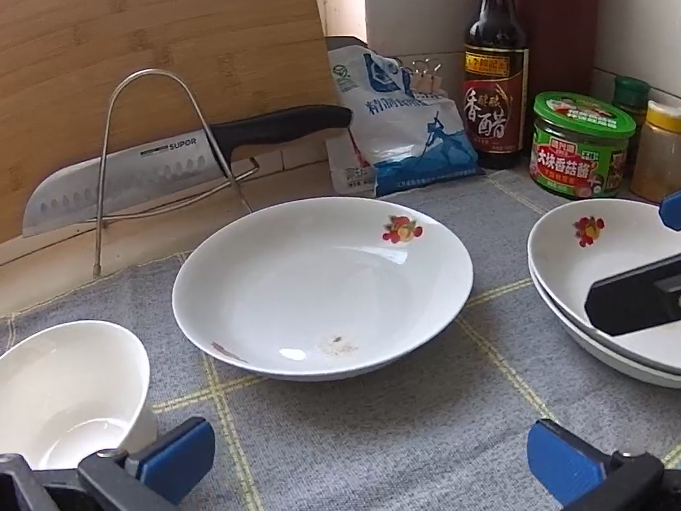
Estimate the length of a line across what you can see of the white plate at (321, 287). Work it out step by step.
Actual span: about 17.9 cm
Edge pixels: (171, 302), (473, 276)
Span in pixels = sqrt((473 - 171)^2 + (302 - 276)^2) = 303 px
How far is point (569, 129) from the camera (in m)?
0.393
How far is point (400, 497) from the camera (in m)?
0.206
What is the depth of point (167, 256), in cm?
37.7
